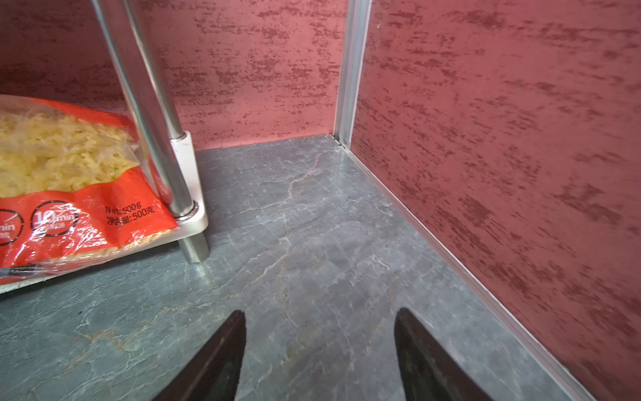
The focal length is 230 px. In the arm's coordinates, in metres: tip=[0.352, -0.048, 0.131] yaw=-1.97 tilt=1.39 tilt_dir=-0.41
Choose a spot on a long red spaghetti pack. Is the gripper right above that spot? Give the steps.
Long red spaghetti pack: pixel (83, 209)
Going straight down, the gripper lands: below the image
Error right in the image ~ -0.163 m
Error up in the image ~ 0.079 m
Image right, in the arm's axes = (cos(yaw), sin(yaw)) = (cos(-1.97), sin(-1.97)) = (-0.389, -0.921)
Image up, in the arm's axes = (-sin(yaw), cos(yaw)) = (0.921, -0.389)
Move = error right * image right + error up * image up = -0.163 * (-0.389, -0.921) + 0.079 * (0.921, -0.389) = (0.136, 0.119) m
New position = tip + move = (0.352, -0.048) + (0.136, 0.119) = (0.488, 0.071) m
Distance to move = sqrt(0.136**2 + 0.119**2) = 0.181 m
Lined up (within 0.02 m)? 0.181 >= 0.02, so no
